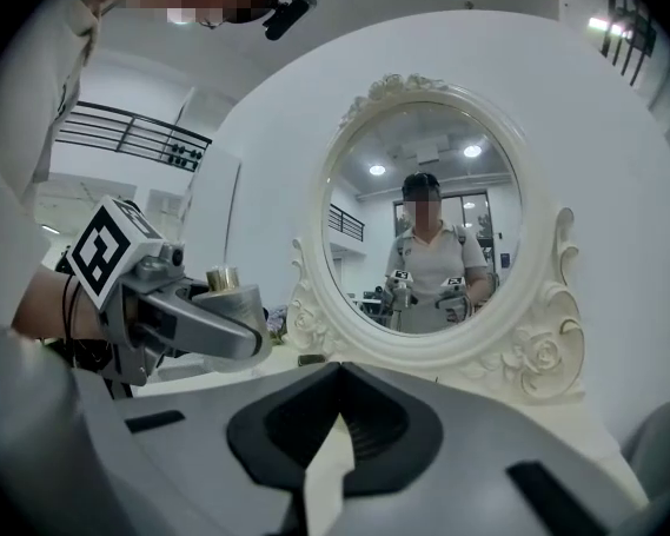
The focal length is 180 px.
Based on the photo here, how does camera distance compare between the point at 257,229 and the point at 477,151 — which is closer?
the point at 477,151

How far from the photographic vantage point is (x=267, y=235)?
67.2 cm

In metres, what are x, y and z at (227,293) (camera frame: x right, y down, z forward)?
(-0.085, 0.020, 0.127)

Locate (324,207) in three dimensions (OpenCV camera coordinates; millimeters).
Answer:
(-30, -170, 491)

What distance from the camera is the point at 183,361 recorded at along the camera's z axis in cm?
73.4

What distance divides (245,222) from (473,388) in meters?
1.029

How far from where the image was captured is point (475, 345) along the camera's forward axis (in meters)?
0.217

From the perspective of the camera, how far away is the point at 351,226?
449mm

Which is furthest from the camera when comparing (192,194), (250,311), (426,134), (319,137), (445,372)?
(192,194)

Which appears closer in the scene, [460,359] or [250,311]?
[250,311]

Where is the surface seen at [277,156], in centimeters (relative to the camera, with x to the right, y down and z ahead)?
(-26.1, -50.7, 71.8)

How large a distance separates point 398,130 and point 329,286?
43.9cm

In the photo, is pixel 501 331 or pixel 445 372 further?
pixel 445 372

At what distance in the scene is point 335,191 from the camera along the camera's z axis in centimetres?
48.9

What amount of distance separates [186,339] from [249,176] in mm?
1075

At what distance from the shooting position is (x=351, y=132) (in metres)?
0.434

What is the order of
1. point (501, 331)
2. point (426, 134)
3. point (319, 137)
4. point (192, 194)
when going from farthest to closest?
point (192, 194)
point (319, 137)
point (426, 134)
point (501, 331)

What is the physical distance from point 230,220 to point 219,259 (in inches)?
9.88

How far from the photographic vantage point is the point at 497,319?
0.204 meters

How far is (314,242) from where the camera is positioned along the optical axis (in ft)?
1.534

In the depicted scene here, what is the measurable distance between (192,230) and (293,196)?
704 mm

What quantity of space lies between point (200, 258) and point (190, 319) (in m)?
1.023

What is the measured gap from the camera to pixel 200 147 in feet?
8.025
